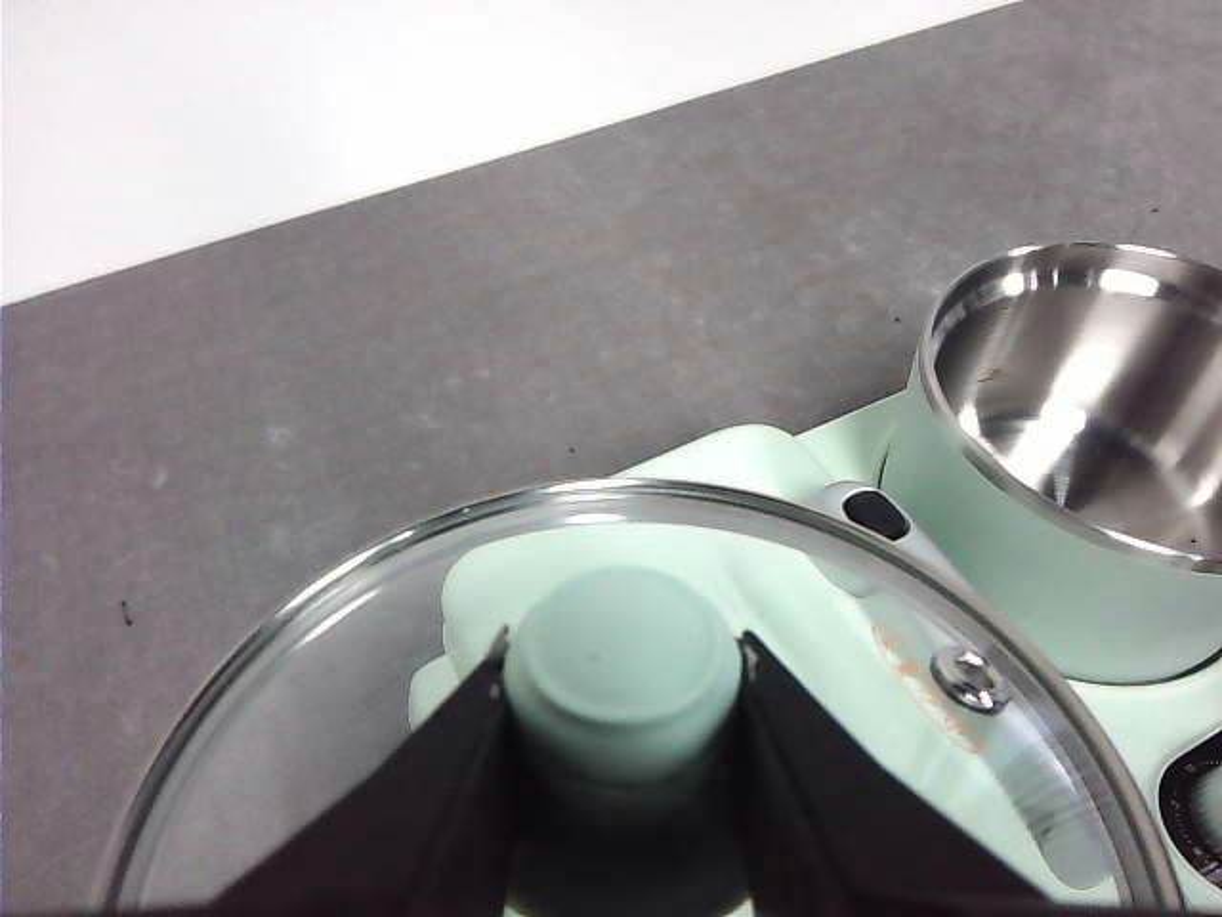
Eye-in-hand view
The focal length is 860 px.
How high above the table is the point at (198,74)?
11.2 centimeters

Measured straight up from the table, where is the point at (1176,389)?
9.2 centimeters

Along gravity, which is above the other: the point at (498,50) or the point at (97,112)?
the point at (97,112)

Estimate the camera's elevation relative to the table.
37.0 centimeters

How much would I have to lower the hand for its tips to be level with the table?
25.0 centimeters

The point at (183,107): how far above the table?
9.5 centimeters

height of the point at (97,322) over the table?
0.0 centimeters

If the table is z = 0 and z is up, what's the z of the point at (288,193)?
1.9 centimeters

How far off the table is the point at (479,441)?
0.0 centimeters

